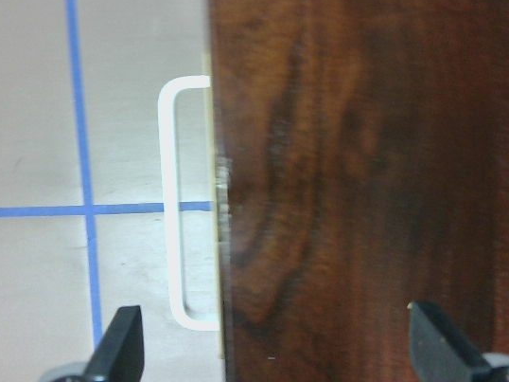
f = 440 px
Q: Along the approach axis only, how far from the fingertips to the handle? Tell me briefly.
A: About 0.284 meters.
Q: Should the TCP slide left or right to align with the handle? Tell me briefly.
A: Left!
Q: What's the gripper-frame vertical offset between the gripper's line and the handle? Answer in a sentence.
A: The handle is 0.147 meters down.
